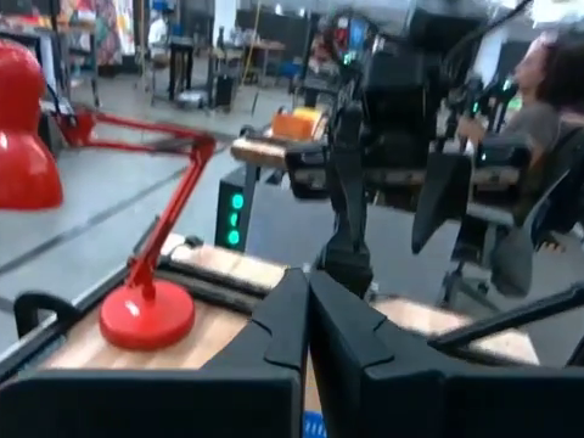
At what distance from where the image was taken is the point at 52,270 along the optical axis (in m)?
2.118

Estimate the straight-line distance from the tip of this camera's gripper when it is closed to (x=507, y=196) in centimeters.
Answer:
26.4

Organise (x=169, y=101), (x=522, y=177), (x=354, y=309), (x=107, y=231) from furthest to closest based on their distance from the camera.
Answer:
(x=169, y=101)
(x=107, y=231)
(x=522, y=177)
(x=354, y=309)

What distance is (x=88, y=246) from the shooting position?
2.393m

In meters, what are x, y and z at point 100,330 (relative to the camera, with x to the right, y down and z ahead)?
(-0.296, 0.172, 0.590)

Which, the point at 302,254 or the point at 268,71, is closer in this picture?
the point at 302,254

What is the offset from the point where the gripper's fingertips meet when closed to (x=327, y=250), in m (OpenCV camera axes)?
(0.049, 0.027, 0.492)

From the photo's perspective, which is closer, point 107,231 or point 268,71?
point 107,231

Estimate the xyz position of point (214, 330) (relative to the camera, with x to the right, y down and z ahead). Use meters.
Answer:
(-0.126, 0.181, 0.635)

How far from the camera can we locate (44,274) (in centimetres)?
207.3

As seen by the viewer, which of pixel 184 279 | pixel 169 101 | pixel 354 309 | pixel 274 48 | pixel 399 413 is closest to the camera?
pixel 399 413

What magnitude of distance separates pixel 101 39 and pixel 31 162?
19.198 feet

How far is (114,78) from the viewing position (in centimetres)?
580.7

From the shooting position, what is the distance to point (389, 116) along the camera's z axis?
306 mm

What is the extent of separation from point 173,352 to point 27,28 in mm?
4415

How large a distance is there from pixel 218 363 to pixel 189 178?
22.81 inches

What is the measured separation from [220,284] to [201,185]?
292.7cm

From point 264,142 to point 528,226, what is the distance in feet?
4.190

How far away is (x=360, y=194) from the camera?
0.295 m

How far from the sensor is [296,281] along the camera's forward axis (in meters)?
0.095

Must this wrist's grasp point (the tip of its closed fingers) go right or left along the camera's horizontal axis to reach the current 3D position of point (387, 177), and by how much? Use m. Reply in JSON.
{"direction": "right", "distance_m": 0.072}

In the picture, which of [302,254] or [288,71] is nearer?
[302,254]

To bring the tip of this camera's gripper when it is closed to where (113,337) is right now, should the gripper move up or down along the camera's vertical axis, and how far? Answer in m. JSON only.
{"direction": "down", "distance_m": 0.155}

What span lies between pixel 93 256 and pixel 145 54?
426.7 centimetres

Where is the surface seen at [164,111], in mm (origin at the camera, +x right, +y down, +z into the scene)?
(-1789, -1512, 5458)

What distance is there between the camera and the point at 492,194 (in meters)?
0.314

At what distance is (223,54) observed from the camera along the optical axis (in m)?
5.433
